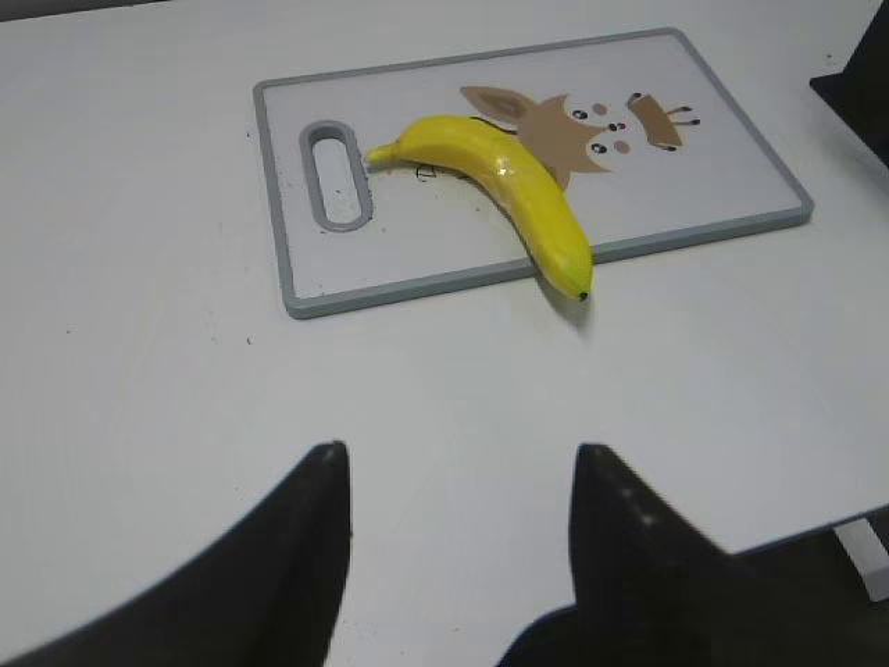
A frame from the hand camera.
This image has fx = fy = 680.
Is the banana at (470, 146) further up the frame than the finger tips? Yes.
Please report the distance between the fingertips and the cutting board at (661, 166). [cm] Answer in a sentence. The cutting board at (661, 166) lies roughly 43.7 cm from the fingertips.
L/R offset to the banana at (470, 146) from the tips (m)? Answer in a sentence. Compared with the fingertips, the banana at (470, 146) sits off to the side by 0.012 m right.
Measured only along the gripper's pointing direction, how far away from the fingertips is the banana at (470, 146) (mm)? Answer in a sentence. Depth-wise, along the approach, the banana at (470, 146) lies in front of the fingers by 376 mm.
